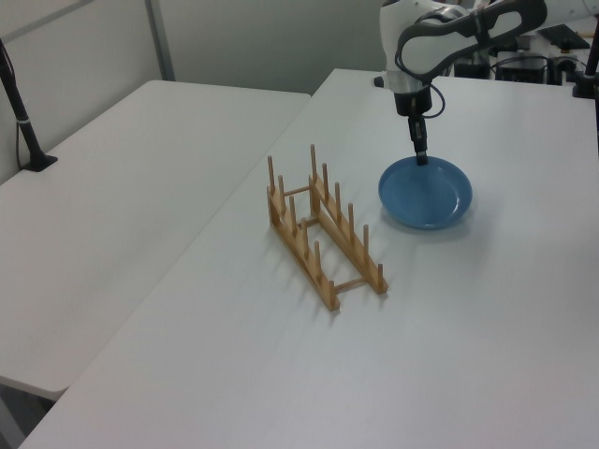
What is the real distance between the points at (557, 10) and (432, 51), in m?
0.20
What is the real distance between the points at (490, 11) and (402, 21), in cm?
20.3
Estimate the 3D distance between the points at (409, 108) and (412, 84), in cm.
5.5
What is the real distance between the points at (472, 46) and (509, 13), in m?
0.08
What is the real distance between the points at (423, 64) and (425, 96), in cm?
17.4
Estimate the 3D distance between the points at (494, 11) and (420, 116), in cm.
30.0
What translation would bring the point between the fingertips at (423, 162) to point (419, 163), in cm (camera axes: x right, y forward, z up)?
-1.0, -0.9, -0.3
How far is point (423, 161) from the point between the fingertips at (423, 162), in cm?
1.9
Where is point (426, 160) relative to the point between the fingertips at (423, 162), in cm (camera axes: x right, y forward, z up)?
0.2, -2.1, 0.2
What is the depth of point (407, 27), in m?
1.09
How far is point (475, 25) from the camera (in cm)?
94.6
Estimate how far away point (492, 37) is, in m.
0.94
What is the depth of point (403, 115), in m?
1.20
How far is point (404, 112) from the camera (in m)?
1.20
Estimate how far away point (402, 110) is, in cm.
119.9
